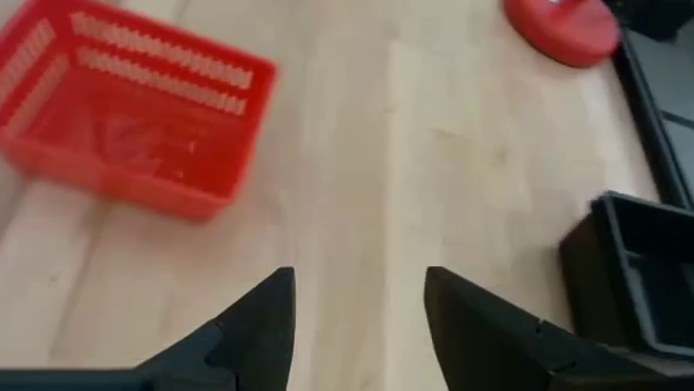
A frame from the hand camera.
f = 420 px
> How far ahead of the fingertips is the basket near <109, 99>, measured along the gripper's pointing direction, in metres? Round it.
0.21 metres
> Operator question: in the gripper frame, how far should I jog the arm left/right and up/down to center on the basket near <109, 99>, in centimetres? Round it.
left by 16 centimetres, up by 3 centimetres
